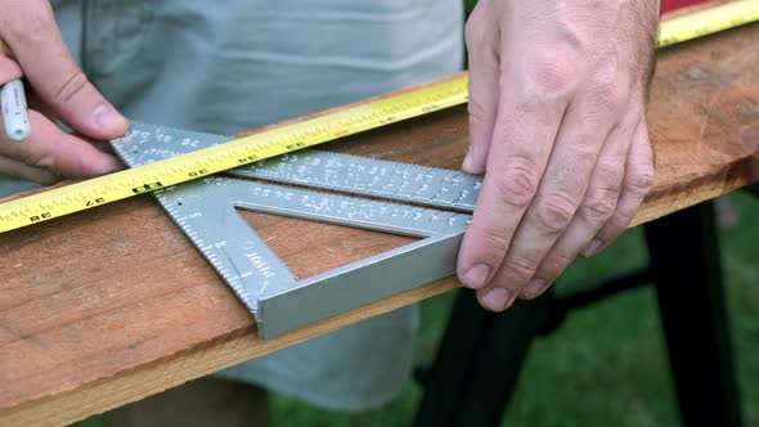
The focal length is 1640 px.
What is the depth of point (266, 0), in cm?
97.5
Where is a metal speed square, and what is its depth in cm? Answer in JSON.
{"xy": [313, 171], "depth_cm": 80.6}
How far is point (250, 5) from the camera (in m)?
0.971
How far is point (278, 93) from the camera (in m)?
1.019
